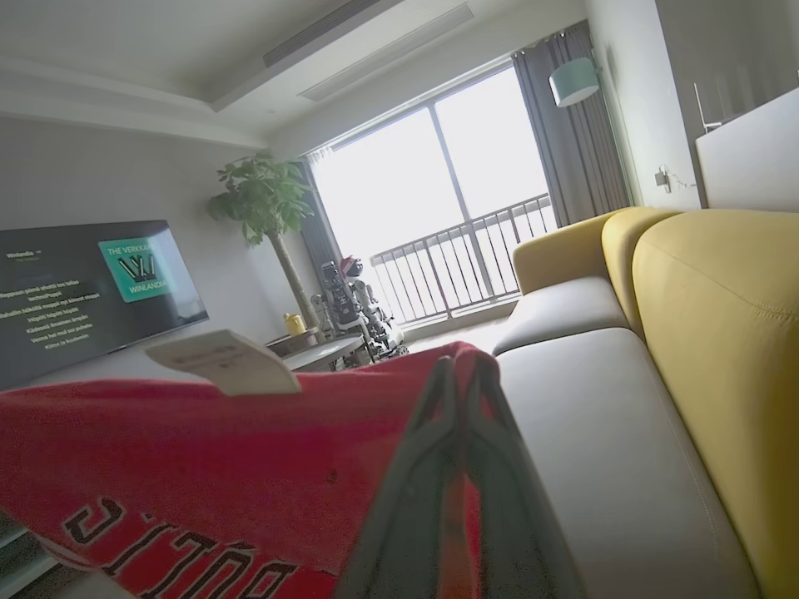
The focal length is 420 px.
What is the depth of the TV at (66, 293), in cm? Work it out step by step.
Physical size ≈ 66.4 cm
Opposite edges: (43, 228), (91, 360)
Size in pixels = sqrt((91 - 43)^2 + (360 - 228)^2) = 140 px
Depth = focal length * physical size / size in pixels = 420 * 66.4 / 140 = 199.2 cm
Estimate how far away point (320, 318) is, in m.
3.12
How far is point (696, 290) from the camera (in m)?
0.67
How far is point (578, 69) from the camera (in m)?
2.47
